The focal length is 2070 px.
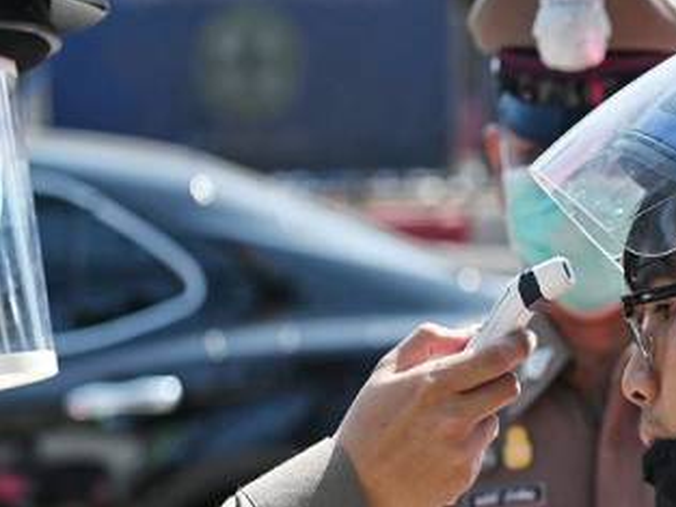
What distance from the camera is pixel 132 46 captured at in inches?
550

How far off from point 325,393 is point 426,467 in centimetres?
398

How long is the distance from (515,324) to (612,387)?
1.07 metres

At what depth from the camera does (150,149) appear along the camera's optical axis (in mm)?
6811

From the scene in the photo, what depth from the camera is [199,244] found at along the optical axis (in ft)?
20.0

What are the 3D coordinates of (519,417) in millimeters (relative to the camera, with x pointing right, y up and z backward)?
(261, -236, -2967)

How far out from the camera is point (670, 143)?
2.08 m

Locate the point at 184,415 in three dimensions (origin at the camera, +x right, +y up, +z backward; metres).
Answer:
(-0.44, -0.46, -5.91)

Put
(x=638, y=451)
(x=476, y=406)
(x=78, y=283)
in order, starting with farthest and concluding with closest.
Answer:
(x=78, y=283), (x=638, y=451), (x=476, y=406)

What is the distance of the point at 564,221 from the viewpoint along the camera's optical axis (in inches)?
115

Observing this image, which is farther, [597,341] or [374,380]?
[597,341]

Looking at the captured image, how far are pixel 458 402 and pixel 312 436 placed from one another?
402 centimetres

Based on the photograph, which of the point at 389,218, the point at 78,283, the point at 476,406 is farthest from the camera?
the point at 389,218

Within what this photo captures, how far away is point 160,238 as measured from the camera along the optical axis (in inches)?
239

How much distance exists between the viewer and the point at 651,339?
2169 mm

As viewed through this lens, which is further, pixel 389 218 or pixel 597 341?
pixel 389 218

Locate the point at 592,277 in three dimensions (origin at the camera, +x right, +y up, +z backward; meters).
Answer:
(0.36, -0.03, -2.89)

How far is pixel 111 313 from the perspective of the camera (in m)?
6.01

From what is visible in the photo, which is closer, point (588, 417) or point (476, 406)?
point (476, 406)

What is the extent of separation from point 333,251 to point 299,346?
40 centimetres

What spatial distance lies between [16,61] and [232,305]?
11.2 ft

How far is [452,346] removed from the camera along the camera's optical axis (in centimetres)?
203

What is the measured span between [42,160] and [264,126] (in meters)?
8.18
